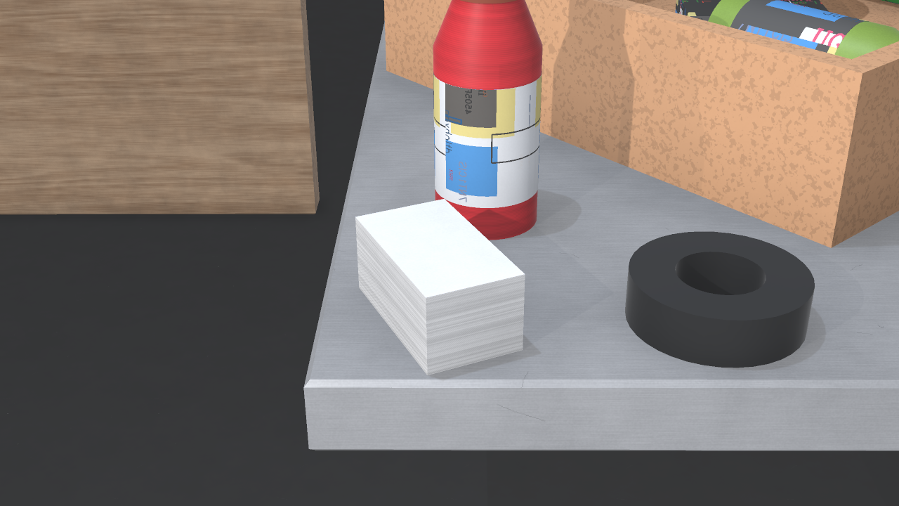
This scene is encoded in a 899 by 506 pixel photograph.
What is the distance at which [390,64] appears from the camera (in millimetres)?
646

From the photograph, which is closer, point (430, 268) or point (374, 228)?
point (430, 268)

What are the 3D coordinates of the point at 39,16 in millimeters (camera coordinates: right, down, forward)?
(-815, -470, 2173)

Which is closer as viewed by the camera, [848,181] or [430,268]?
[430,268]

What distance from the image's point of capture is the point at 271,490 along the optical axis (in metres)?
1.580

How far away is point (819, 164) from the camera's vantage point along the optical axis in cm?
44.2

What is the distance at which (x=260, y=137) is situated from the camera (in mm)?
2290

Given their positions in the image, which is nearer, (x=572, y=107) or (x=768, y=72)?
(x=768, y=72)

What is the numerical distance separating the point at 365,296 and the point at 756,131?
0.180m

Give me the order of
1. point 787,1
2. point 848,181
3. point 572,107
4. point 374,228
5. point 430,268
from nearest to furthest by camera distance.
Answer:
point 430,268
point 374,228
point 848,181
point 572,107
point 787,1

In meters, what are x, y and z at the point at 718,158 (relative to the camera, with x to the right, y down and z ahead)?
(0.118, -0.042, 0.480)

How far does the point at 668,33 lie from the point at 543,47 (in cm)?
8.0

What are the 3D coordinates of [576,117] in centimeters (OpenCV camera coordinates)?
(6.3, -6.7, 54.0)

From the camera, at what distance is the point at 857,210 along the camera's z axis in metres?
0.453

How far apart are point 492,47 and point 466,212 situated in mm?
71

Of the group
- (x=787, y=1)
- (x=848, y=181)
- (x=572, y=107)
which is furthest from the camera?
(x=787, y=1)

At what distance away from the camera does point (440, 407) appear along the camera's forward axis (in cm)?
37.2

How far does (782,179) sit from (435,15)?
0.228 m

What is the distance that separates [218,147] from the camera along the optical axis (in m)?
2.301

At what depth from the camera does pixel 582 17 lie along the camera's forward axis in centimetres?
51.6

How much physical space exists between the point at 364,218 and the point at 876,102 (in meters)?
0.207

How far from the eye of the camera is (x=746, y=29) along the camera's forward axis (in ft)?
1.927

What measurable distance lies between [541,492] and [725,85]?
3.875ft
